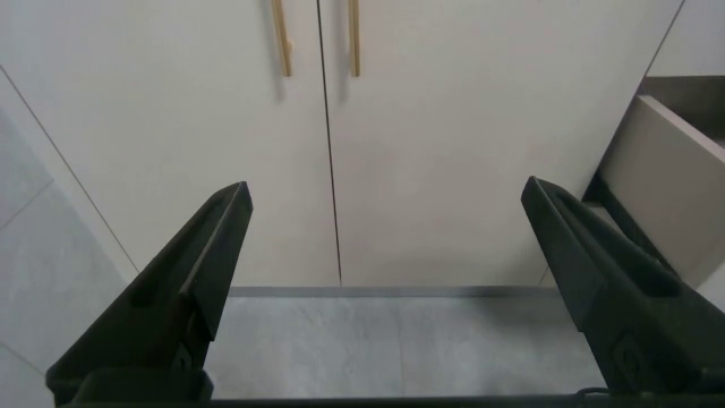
Operator: Can you tell how far the spot at (448, 308) is from the camera? Use a full sentence.
Robot: The estimated depth of the spot at (448, 308) from the camera is 76.3 cm.
Operator: Who is nearer to the camera, the spot at (665, 47) or the spot at (334, 306)? Use a full sentence.
Robot: In this photo, of the spot at (665, 47) and the spot at (334, 306), the one closer to the camera is the spot at (665, 47).
Operator: What's the z-distance of the spot at (454, 159) from the camera? Use a full sentence.
Robot: The spot at (454, 159) lies at roughly 48.4 cm from the camera.
Operator: What's the depth of the spot at (365, 147) in this frame? Use a full sentence.
Robot: The z-distance from the camera to the spot at (365, 147) is 47.4 cm.
